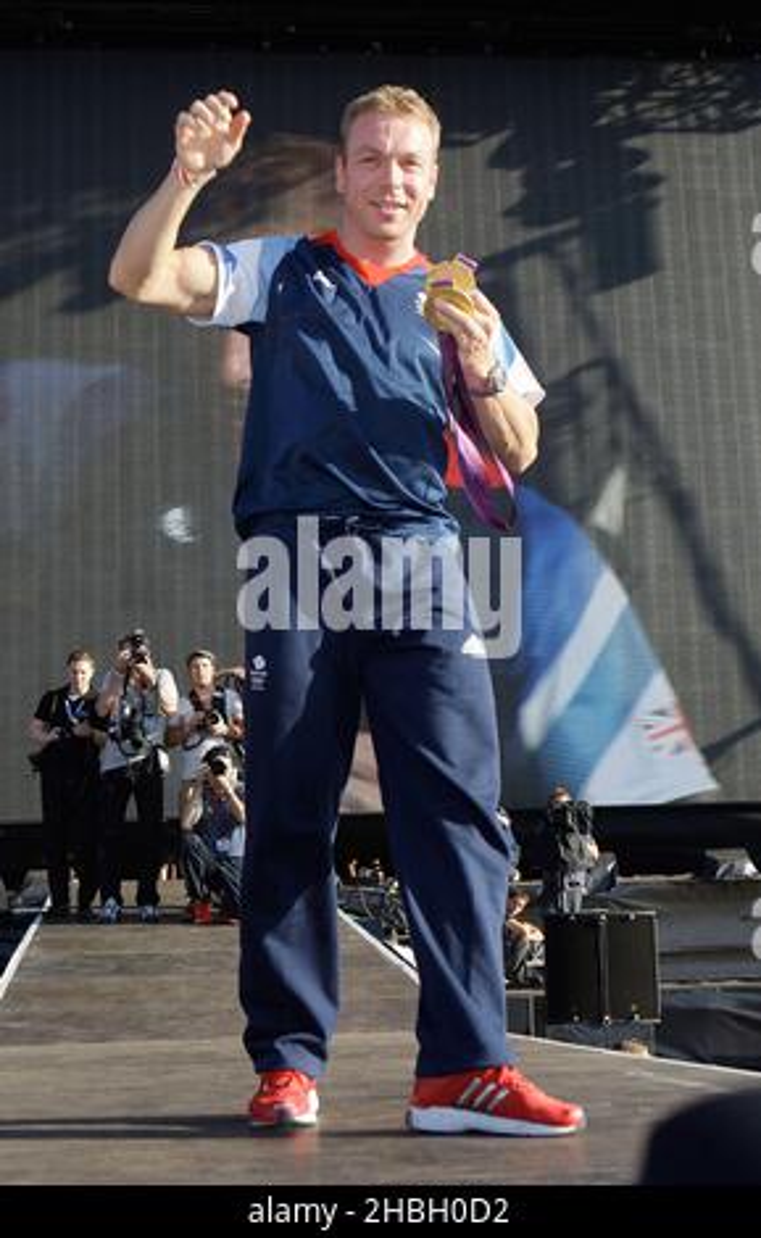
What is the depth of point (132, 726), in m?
7.031
